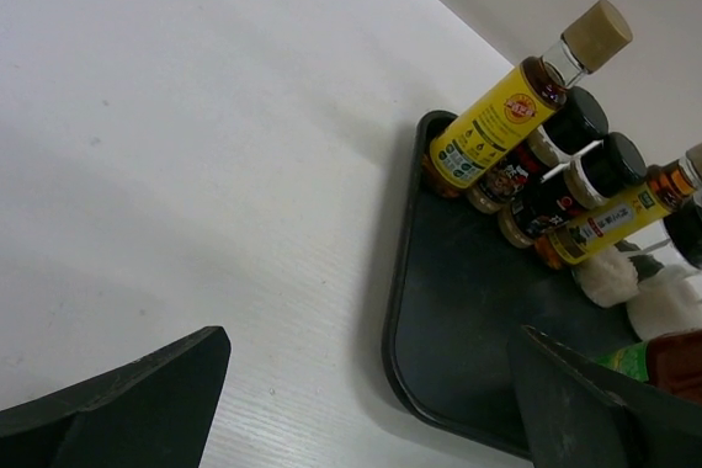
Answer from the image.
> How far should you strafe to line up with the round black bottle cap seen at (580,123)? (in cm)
right: 13.1
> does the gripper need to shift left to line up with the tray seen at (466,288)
No.
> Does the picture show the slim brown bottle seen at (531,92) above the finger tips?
Yes.
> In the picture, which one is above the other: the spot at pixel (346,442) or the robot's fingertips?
The robot's fingertips.
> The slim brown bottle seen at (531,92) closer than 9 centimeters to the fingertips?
No.
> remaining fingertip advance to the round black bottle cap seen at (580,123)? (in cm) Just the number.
18.9
